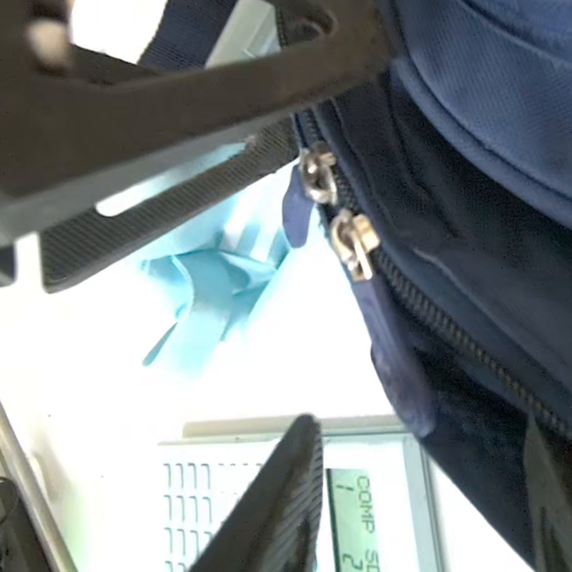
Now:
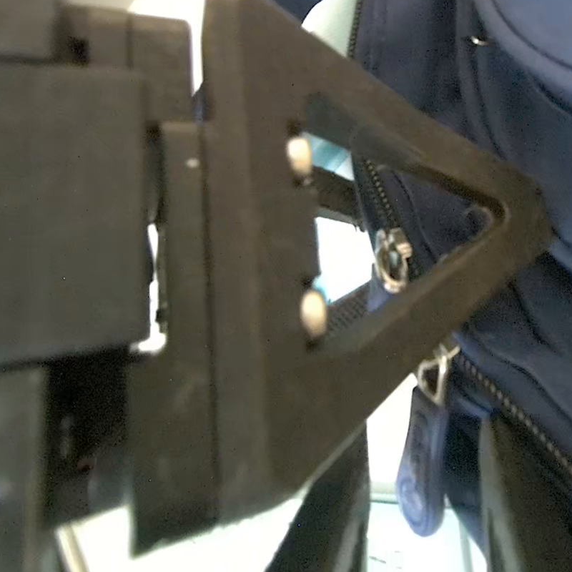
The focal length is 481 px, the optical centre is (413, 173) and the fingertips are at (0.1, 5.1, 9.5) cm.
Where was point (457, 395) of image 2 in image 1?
[400, 309]
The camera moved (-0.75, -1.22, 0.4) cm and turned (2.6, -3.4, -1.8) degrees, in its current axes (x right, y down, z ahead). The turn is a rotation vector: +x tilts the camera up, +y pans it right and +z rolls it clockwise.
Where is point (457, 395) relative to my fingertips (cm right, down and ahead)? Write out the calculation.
Match in image 1: (400, 309)
Lens distortion: small
Corrected for the turn = (400, 309) rotated by (-2.6, 3.4, 1.8) degrees = (424, 333)
Shift in y = 333 - 395 = -62 px
Pixels from centre = 333 - 173 = 160 px
Depth = (focal length × move down - pixels from centre × move ahead) / shift = (481 × (-1.22) - 160 × 0.4) / (-62) = (-586.82 - 64) / (-62) = -650.82 / (-62) = 10.5 cm
Right of the camera ≈ 0.9 cm
Down from the camera ≈ 4.5 cm
From the fingertips = (right, down, depth) - fingertips = (0.9, 4.5, 10.5) - (0.1, 5.1, 9.5) = (0.8, -0.6, 1.0) cm
If I closed now, would that point be between the fingertips? maybe
